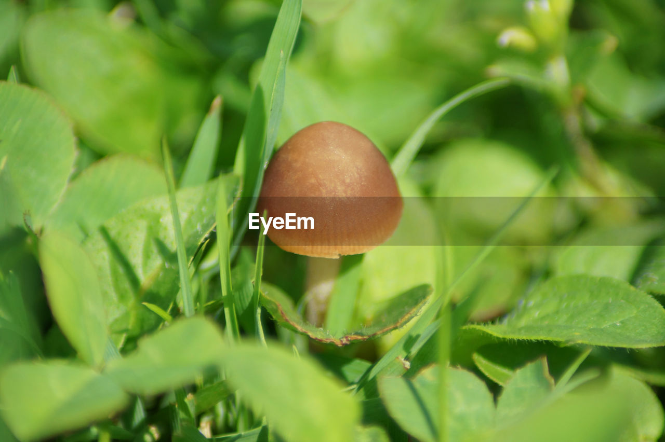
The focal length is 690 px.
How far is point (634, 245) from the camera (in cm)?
9.1
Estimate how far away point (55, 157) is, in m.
0.082
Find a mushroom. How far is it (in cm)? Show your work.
Position in the image: (332, 201)
Endpoints: (318, 322), (334, 123)
Apparent span = √((334 − 318)² + (322 − 123)²) = 200 px
True span ≈ 2.2 cm
Depth = focal length × true span ÷ apparent span = 690 × 2.2 ÷ 200 = 7.6 cm
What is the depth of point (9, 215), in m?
0.076
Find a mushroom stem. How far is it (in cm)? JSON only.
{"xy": [320, 287], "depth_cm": 8.6}
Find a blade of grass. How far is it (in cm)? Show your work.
Position in the image: (443, 297)
Endpoints: (357, 391), (557, 170)
Apparent span = √((557 − 357)² + (391 − 170)²) = 298 px
True span ≈ 3.2 cm
Depth = focal length × true span ÷ apparent span = 690 × 3.2 ÷ 298 = 7.4 cm
